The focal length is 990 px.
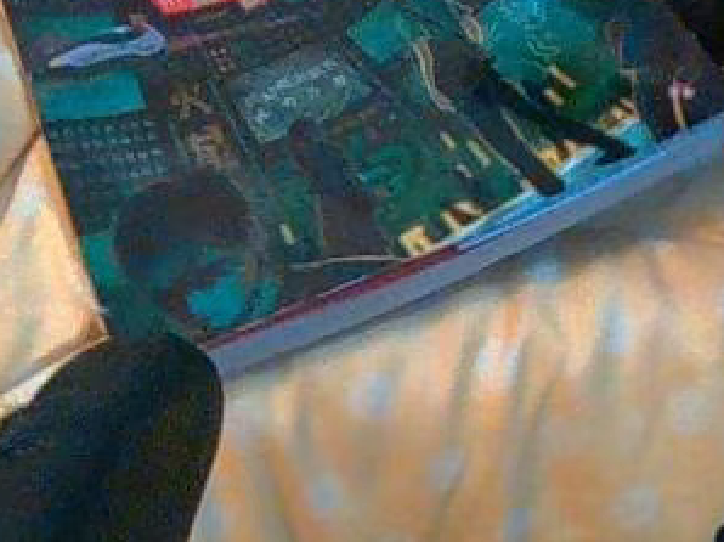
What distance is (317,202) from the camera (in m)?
0.220

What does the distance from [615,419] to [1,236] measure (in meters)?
0.145

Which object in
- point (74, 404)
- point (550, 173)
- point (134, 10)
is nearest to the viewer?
point (74, 404)

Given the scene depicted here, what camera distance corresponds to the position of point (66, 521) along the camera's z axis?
6.7 cm

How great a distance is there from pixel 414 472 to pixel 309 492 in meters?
0.024

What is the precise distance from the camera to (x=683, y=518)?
239 mm

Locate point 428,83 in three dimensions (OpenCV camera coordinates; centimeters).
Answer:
(1.5, -4.2, 22.9)

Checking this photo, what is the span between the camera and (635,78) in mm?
216

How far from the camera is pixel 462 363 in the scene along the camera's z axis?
0.739ft

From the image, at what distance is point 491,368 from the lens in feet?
0.739

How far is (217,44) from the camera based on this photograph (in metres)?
0.242

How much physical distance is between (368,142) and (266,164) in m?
0.023

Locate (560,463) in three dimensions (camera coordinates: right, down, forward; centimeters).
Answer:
(4.7, 4.5, 23.1)

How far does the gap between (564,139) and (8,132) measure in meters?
0.126

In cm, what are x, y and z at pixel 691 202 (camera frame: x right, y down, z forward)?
(7.9, -1.6, 23.6)

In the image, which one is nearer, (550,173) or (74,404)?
(74,404)

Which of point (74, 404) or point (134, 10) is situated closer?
point (74, 404)

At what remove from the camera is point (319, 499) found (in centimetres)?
23.2

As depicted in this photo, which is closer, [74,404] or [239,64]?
[74,404]

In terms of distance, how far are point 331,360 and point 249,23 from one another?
0.085 m

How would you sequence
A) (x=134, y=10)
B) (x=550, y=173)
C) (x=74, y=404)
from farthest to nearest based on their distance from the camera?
(x=134, y=10) → (x=550, y=173) → (x=74, y=404)

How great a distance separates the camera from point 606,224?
235 mm

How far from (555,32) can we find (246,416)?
0.111m
